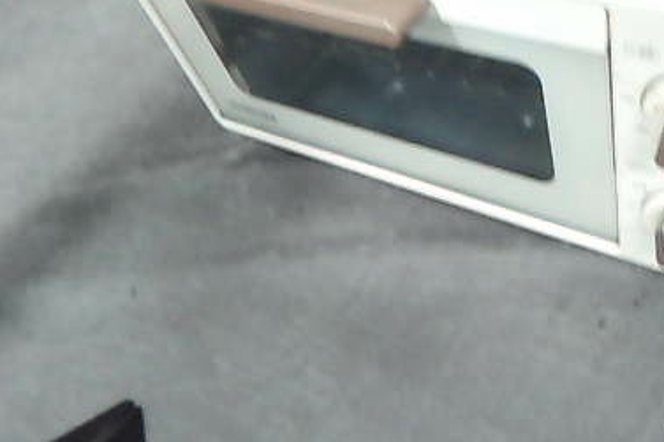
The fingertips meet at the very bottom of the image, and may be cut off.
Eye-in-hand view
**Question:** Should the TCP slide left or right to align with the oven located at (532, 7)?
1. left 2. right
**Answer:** 2. right

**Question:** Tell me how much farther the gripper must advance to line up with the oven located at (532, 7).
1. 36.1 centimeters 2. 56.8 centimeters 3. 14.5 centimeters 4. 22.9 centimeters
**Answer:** 4. 22.9 centimeters

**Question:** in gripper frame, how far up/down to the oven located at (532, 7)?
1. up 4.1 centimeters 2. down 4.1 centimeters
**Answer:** 1. up 4.1 centimeters

